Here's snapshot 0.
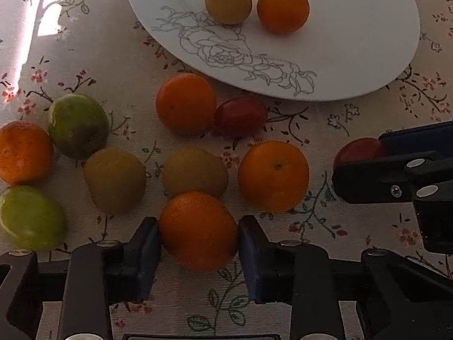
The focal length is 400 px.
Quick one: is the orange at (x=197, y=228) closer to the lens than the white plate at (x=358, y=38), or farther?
Closer.
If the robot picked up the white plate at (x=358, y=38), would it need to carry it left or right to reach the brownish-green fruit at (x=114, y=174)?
Left.
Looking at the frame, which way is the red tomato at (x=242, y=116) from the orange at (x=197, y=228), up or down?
Up.
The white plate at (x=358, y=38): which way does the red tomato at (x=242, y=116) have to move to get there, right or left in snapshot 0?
Right.
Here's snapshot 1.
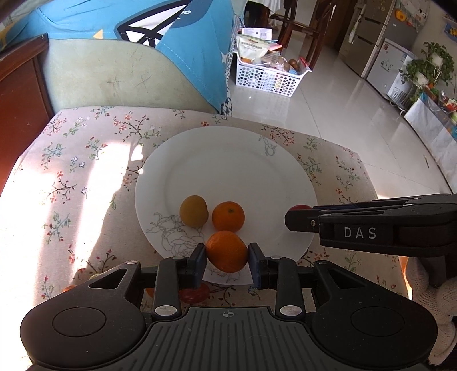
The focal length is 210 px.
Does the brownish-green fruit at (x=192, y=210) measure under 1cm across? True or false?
False.
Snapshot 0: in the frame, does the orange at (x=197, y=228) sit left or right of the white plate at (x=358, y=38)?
Left.
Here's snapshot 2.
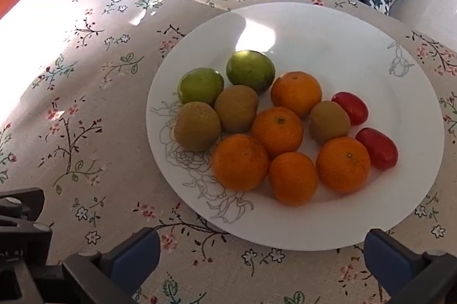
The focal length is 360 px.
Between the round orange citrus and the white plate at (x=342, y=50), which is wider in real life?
The white plate.
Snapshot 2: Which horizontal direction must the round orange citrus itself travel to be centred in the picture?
Left.
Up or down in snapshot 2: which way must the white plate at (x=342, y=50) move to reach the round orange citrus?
Down.
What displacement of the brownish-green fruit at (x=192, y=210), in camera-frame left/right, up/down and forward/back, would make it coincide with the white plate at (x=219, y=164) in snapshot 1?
Right: 2.2cm, up: 5.3cm, forward: 6.4cm.
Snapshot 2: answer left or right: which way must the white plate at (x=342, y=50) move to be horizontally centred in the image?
Left.
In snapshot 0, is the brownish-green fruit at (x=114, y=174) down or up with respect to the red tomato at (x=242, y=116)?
Down.
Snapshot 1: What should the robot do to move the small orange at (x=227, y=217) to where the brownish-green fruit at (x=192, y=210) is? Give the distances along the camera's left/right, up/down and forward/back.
Left: 3.2cm, up: 0.6cm, back: 0.1cm.
